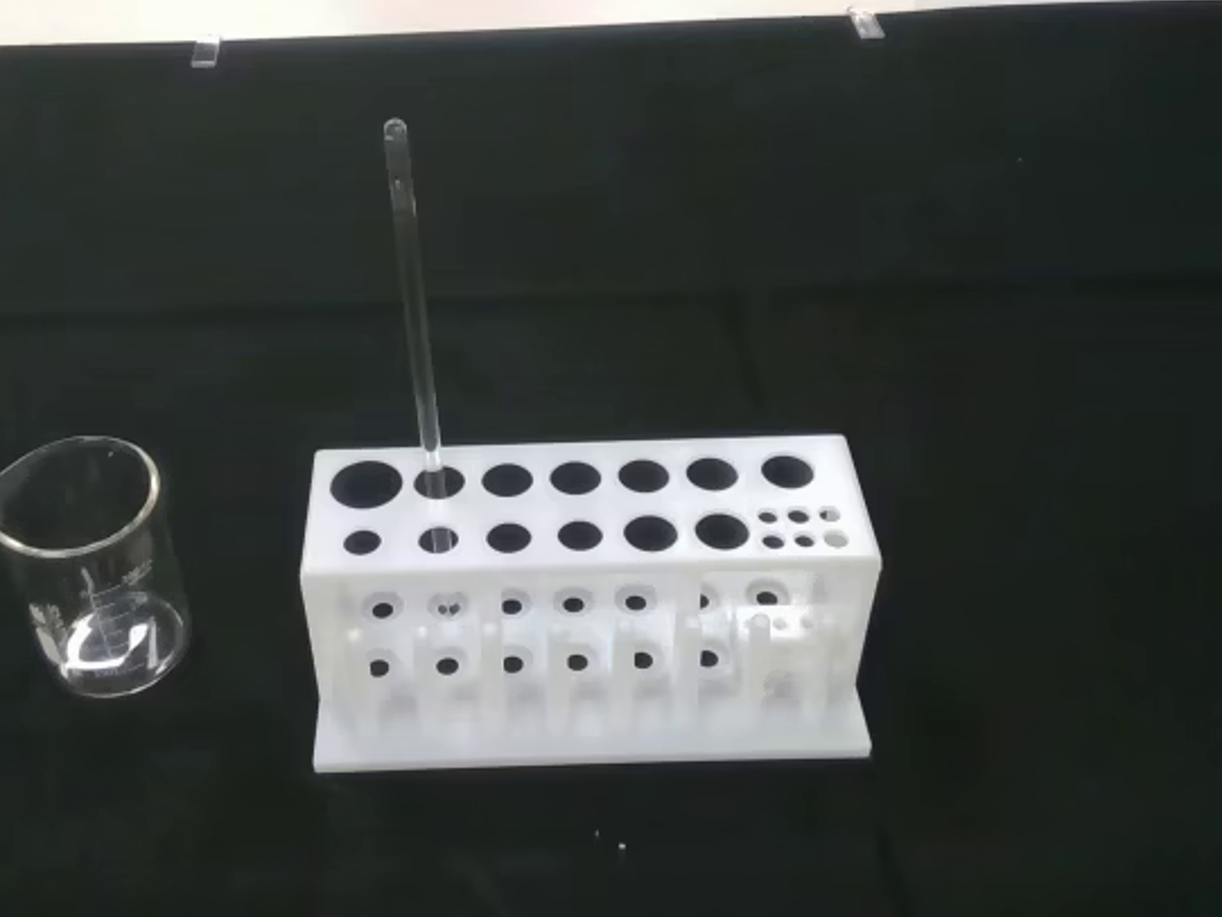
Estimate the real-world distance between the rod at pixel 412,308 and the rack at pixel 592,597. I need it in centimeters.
approximately 13.7 centimeters
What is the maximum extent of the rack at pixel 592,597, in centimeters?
approximately 22.6 centimeters
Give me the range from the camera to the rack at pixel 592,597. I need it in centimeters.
approximately 55.4 centimeters
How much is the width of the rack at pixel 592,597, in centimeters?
approximately 13.2 centimeters
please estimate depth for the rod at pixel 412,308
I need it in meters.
approximately 0.537 meters
